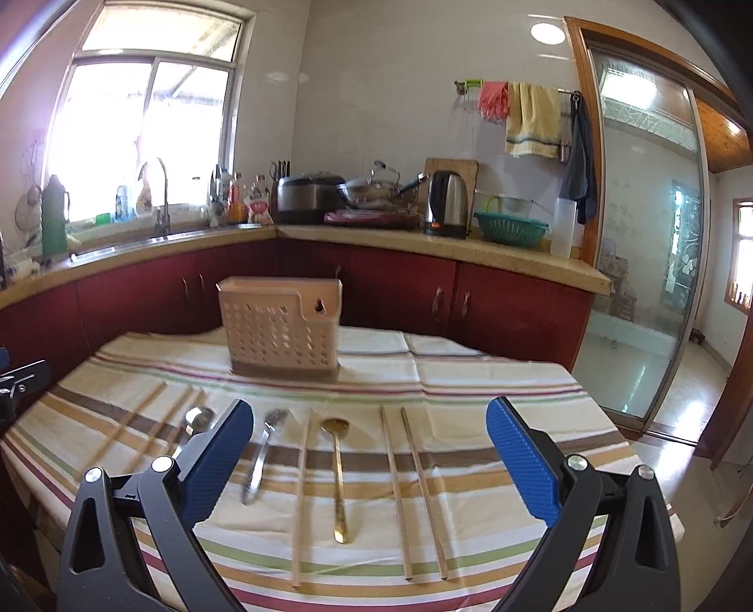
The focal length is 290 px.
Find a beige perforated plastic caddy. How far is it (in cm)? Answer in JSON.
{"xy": [283, 327], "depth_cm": 41.1}
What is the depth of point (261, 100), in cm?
131.3
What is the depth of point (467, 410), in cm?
39.2
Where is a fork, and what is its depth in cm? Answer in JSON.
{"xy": [261, 454], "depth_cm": 29.3}
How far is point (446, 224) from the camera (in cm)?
88.0
